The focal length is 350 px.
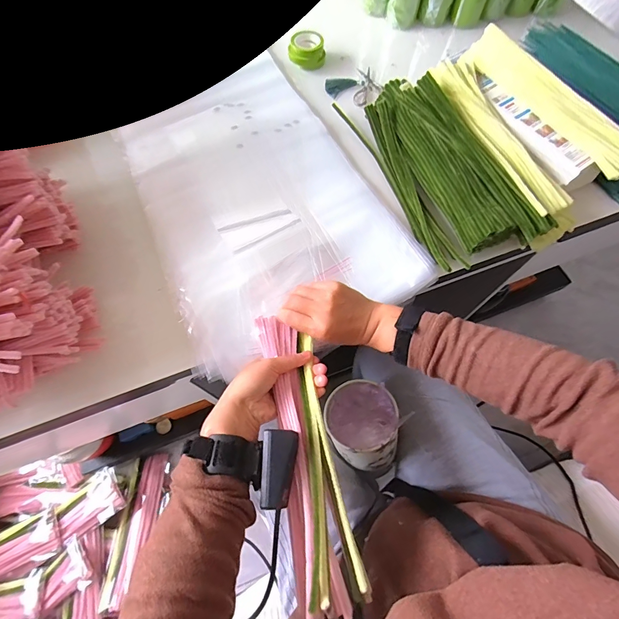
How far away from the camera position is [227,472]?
1.030 feet

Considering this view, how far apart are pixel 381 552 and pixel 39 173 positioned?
0.585 metres

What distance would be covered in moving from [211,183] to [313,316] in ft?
0.973

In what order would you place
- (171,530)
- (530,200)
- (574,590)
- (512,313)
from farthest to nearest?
(512,313) → (530,200) → (171,530) → (574,590)

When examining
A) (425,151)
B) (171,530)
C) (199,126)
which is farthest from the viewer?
(199,126)

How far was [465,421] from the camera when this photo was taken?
501 millimetres

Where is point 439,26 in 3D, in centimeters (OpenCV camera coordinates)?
(27.2, -59.4, 73.2)

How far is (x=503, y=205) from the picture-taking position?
46.8cm

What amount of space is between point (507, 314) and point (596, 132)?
0.723 m

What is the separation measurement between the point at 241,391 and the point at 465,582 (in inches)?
9.60

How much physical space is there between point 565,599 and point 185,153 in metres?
0.664

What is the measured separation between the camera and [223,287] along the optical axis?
465 mm

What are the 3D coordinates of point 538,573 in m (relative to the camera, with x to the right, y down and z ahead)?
(0.147, 0.169, 0.224)

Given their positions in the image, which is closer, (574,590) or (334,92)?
(574,590)

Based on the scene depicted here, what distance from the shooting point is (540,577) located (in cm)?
22.2

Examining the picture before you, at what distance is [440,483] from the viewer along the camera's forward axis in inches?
18.79

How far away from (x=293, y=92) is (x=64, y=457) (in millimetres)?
843

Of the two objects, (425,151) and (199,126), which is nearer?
(425,151)

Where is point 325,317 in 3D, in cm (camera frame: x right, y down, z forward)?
(1.7, 0.8, 37.8)

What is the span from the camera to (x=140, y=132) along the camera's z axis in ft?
1.972

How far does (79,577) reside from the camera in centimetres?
73.0

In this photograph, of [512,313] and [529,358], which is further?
[512,313]

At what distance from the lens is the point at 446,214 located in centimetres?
49.9
